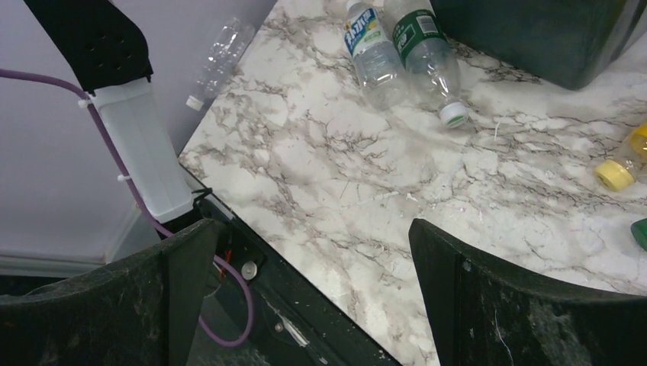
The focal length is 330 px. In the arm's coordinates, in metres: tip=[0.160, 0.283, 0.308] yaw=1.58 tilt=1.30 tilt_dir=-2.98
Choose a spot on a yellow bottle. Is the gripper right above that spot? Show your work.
Yellow bottle: at (621, 171)
Going straight down, the gripper lands at: (441, 282)
Gap right in the picture ≈ 0.186 m
Gap up in the picture ≈ 0.087 m
Picture right, in the arm's axes = (cos(yaw), sin(yaw)) = (cos(1.58), sin(1.58)) = (-0.009, 1.000)
Picture up, in the arm's axes = (-sin(yaw), cos(yaw)) = (-1.000, -0.009)
Move = gap right · picture right + gap up · picture up = 0.186 · (-0.009, 1.000) + 0.087 · (-1.000, -0.009) = (-0.089, 0.185) m
Goal = tip + move = (0.160, 0.283) + (-0.089, 0.185) = (0.071, 0.468) m
Length of the move = √((-0.089)² + 0.185²) = 0.205 m
Lined up (within 0.02 m)? 0.205 ≥ 0.02, so no
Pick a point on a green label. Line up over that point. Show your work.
Green label: at (416, 28)
Going straight down, the gripper lands at: (441, 282)
Gap right in the picture ≈ 0.027 m, ignoring height (the point only appears left of the landing spot because of the viewpoint)
Gap up in the picture ≈ 0.316 m
Picture right, in the arm's axes = (cos(yaw), sin(yaw)) = (cos(1.58), sin(1.58)) = (-0.009, 1.000)
Picture up, in the arm's axes = (-sin(yaw), cos(yaw)) = (-1.000, -0.009)
Move = gap right · picture right + gap up · picture up = 0.027 · (-0.009, 1.000) + 0.316 · (-1.000, -0.009) = (-0.316, 0.024) m
Goal = tip + move = (0.160, 0.283) + (-0.316, 0.024) = (-0.156, 0.307) m
Length of the move = √((-0.316)² + 0.024²) = 0.317 m
Lined up already (within 0.02 m)? 0.317 ≥ 0.02, so no
